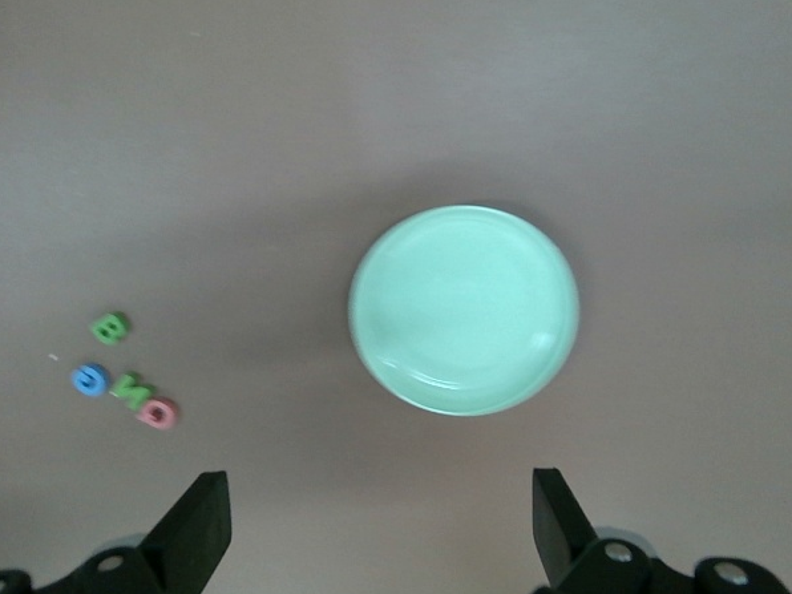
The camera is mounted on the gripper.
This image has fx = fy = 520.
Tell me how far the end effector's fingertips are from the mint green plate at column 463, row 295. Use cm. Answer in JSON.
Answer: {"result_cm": 32.4}
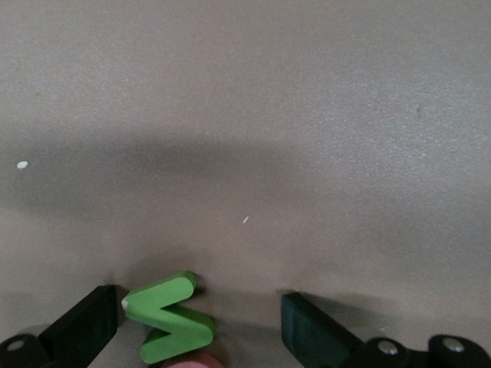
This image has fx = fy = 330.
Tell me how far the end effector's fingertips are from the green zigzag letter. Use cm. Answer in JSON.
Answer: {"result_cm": 3.4}
